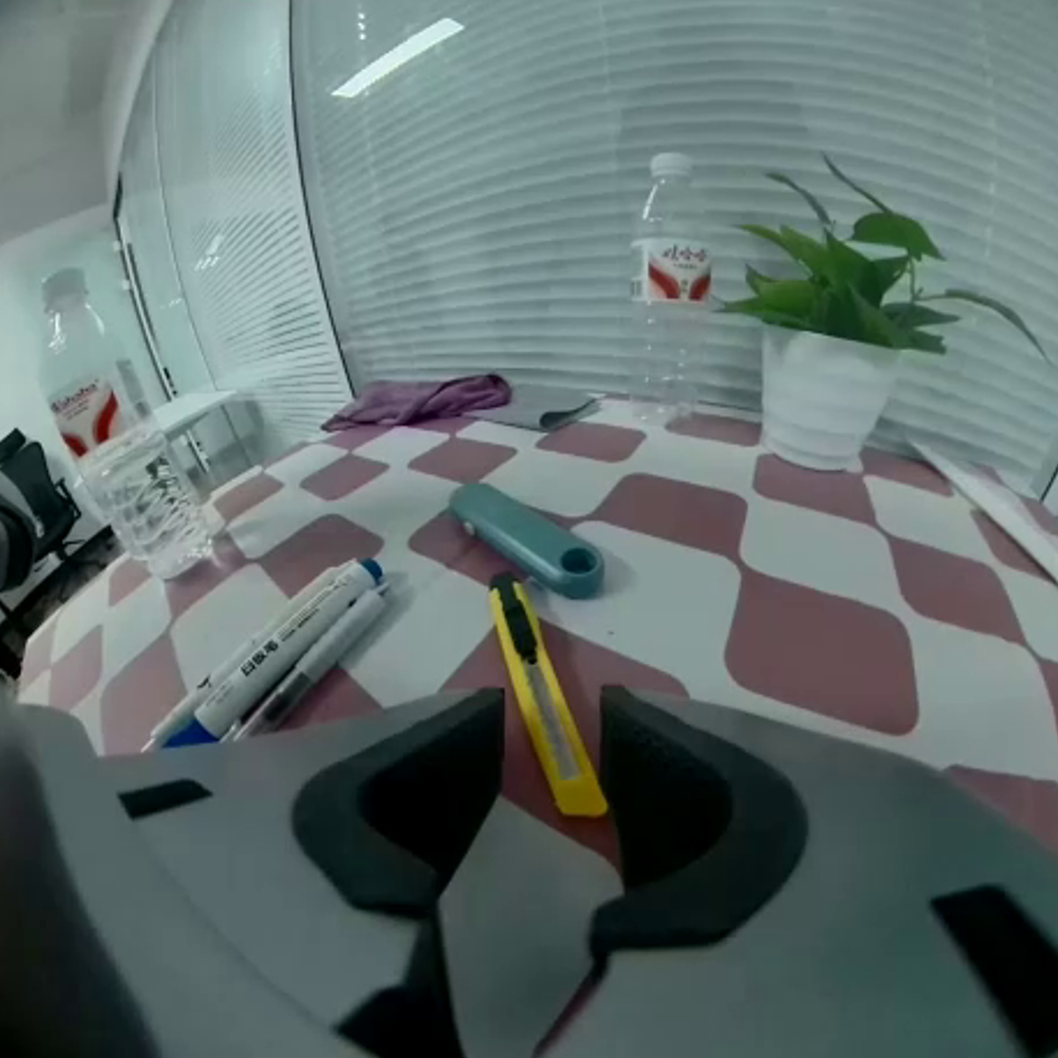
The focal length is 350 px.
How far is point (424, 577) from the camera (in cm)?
17.4
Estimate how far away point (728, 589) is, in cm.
15.1
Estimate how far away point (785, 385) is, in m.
0.212
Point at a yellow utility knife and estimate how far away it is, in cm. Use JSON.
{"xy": [542, 718], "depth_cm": 10.8}
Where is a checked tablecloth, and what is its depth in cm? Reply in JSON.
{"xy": [839, 649], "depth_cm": 11.6}
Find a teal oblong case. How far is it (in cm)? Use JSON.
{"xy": [526, 538], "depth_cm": 16.8}
